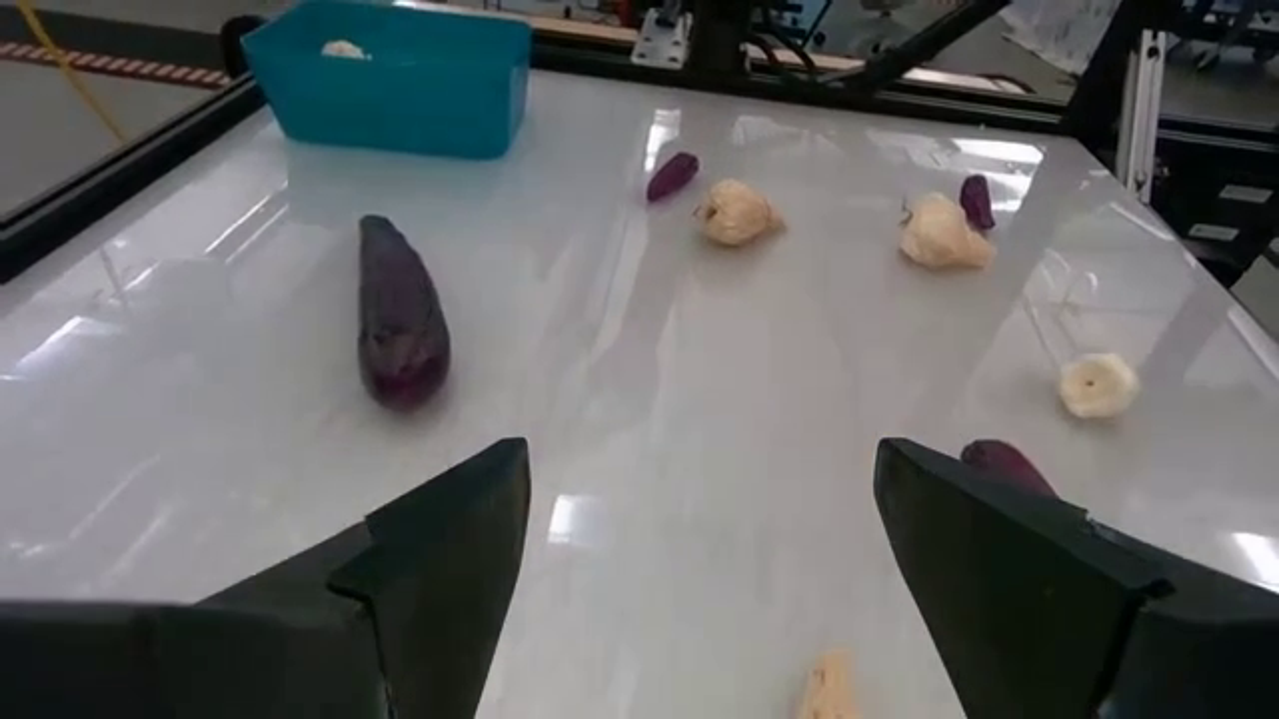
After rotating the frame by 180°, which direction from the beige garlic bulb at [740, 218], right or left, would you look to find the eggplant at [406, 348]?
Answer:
Right
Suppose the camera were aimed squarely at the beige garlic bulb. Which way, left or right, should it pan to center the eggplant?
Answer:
Left
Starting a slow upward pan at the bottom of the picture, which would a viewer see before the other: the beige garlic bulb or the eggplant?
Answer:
The eggplant
